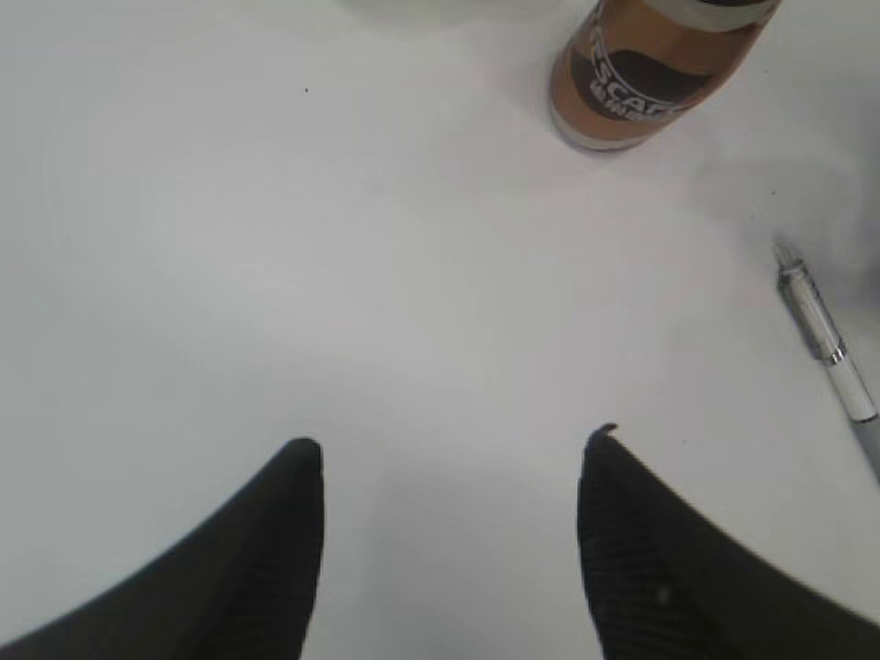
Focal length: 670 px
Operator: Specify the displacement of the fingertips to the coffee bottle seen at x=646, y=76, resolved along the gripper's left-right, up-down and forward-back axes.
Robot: 7.2 centimetres to the right, 6.2 centimetres up, 16.4 centimetres forward
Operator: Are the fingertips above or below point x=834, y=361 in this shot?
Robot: below
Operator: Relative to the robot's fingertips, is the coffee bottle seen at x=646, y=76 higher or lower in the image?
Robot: higher
